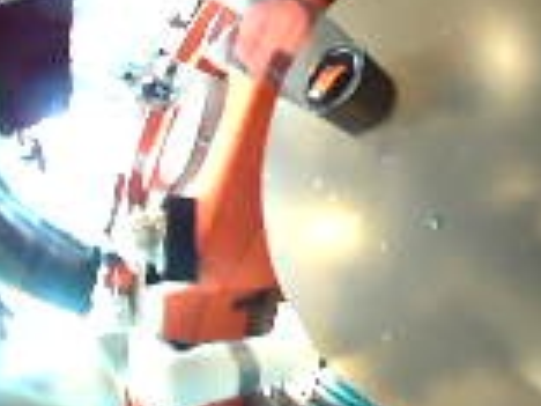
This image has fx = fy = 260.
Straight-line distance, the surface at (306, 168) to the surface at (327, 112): 15.2 centimeters.
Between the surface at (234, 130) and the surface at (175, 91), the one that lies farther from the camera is the surface at (175, 91).
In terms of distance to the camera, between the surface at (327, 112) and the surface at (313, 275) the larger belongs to the surface at (313, 275).
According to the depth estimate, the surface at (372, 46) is 38.5 centimeters from the camera.
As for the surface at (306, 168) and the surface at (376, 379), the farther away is the surface at (306, 168).
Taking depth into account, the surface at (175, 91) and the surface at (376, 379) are 515.8 centimeters apart.
